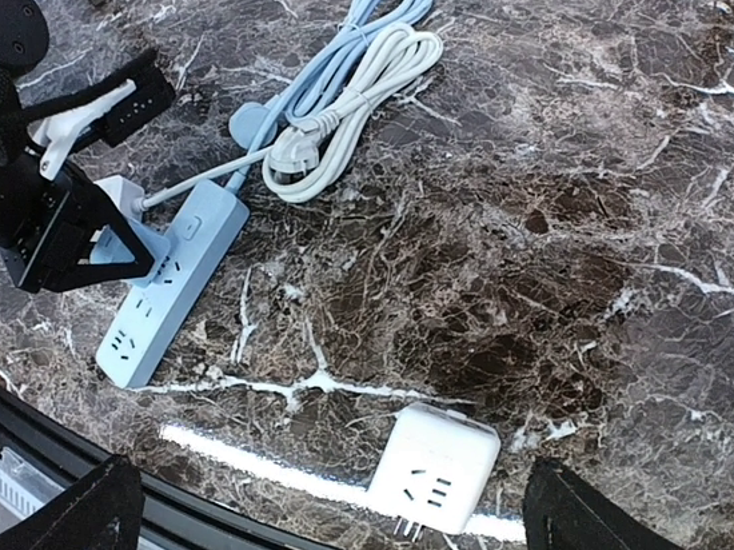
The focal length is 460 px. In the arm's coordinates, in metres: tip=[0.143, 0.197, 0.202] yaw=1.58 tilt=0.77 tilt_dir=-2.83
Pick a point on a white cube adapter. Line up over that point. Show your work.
White cube adapter: pixel (433, 470)
Going straight down, the gripper lands at: (412, 431)
Gap right in the picture ≈ 0.011 m
Gap up in the picture ≈ -0.021 m
Picture right, in the arm's axes = (cos(yaw), sin(yaw)) = (cos(1.58), sin(1.58)) = (-0.009, 1.000)
Picture up, in the arm's axes = (-sin(yaw), cos(yaw)) = (-1.000, -0.009)
Move = gap right * picture right + gap up * picture up = 0.011 * (-0.009, 1.000) + (-0.021) * (-1.000, -0.009) = (0.021, 0.011) m
New position = tip + move = (0.143, 0.197) + (0.021, 0.011) = (0.164, 0.208) m
Distance to move = sqrt(0.021^2 + 0.011^2) = 0.024 m
Already lined up (within 0.02 m)? 0.024 >= 0.02, so no
